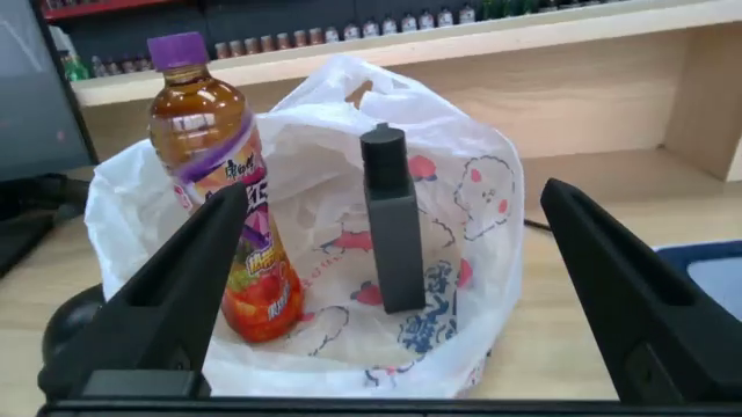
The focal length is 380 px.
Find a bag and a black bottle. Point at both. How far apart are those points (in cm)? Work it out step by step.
Bag: pixel (356, 352), depth ≈ 26.5 cm
Black bottle: pixel (390, 187), depth ≈ 25.8 cm
Offset across the image ≈ 11.8 cm
Depth offset = 26.5 - 25.8 = 0.7 cm
Total distance = √(offset across the image² + depth offset²) = √(11.8² + 0.7²) = 11.8 cm
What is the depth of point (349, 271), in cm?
33.5
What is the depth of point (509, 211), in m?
0.256
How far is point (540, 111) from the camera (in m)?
0.474
